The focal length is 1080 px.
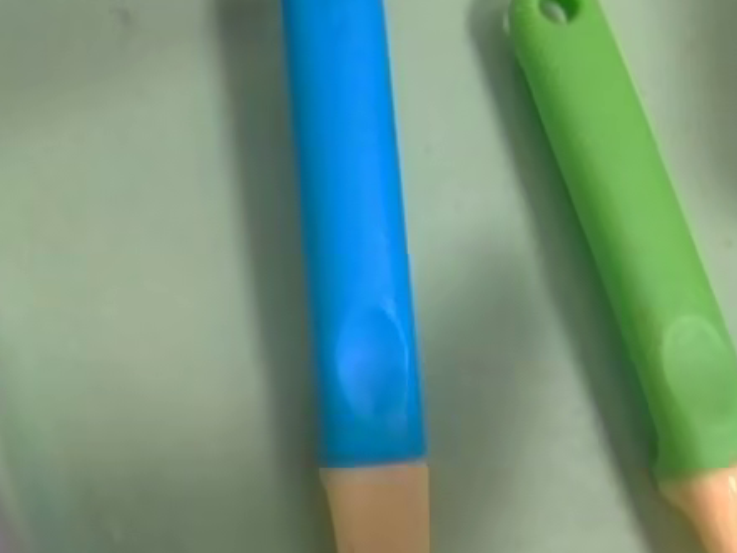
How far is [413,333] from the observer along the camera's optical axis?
0.154 meters

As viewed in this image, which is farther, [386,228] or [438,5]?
[438,5]

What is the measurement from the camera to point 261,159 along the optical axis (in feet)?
0.543

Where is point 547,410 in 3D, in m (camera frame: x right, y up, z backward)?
(0.027, -0.021, -0.167)

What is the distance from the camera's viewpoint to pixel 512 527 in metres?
0.164

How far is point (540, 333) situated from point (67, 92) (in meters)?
0.081

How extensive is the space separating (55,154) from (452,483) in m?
0.078

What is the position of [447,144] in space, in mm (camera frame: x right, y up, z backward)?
(12, 20, -171)

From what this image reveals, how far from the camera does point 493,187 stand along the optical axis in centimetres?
17.1

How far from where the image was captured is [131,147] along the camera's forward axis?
16.2 cm

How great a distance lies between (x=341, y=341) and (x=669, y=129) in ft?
0.218

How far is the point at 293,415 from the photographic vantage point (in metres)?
0.161

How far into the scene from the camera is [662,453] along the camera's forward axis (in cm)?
16.6

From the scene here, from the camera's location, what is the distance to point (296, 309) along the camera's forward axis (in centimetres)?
16.3

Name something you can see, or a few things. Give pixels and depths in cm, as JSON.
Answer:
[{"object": "green-handled slotted spoon", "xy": [637, 238], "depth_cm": 16.3}, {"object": "blue-handled spoon", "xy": [348, 219], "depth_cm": 15.2}]
